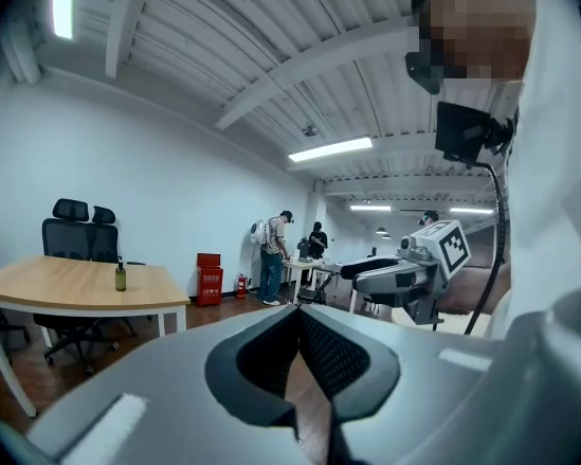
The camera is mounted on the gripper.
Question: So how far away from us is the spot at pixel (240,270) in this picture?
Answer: around 2.17 meters

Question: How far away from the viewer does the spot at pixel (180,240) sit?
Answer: around 1.56 meters

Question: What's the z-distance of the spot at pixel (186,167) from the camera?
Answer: around 1.50 meters

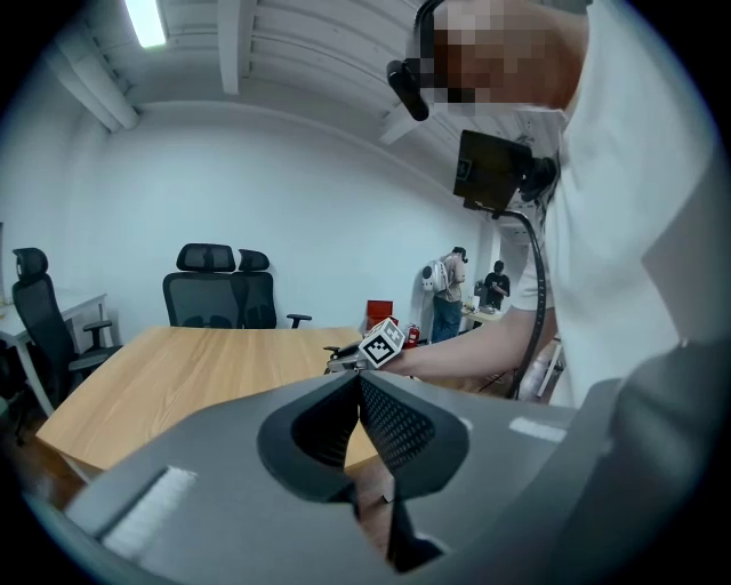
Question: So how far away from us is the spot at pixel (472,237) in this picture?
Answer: around 2.35 meters

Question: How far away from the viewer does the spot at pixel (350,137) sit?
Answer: around 1.21 meters

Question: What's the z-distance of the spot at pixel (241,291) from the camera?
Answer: around 0.89 meters

